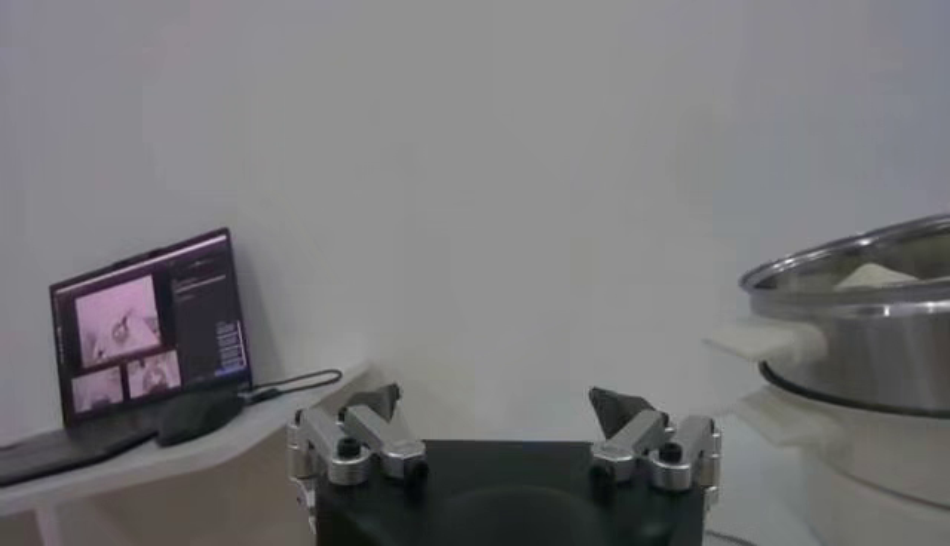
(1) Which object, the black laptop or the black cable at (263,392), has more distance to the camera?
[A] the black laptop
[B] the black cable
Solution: A
